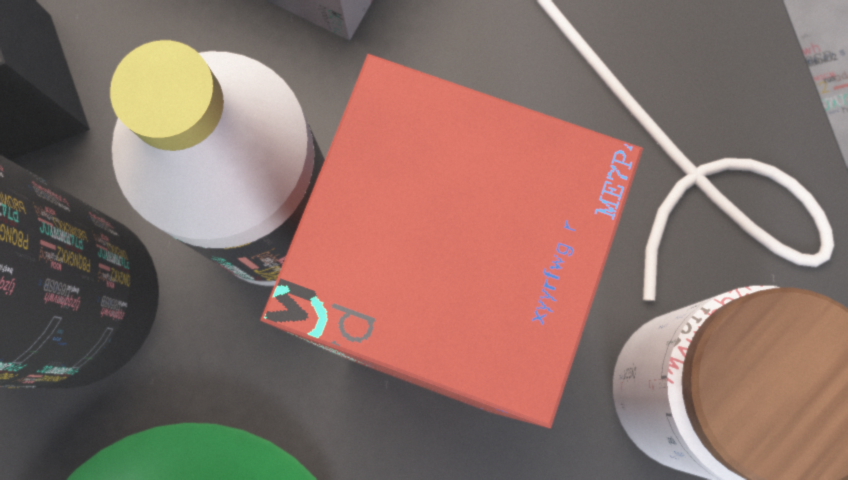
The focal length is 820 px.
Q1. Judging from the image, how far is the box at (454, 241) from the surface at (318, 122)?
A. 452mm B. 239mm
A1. B

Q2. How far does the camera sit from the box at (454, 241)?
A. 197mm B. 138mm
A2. A

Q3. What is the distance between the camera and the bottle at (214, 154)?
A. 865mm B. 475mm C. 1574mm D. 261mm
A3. D

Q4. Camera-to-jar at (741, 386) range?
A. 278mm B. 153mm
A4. A

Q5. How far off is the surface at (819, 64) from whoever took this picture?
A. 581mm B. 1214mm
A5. B

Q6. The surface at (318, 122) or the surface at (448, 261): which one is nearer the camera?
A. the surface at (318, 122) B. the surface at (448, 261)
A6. B

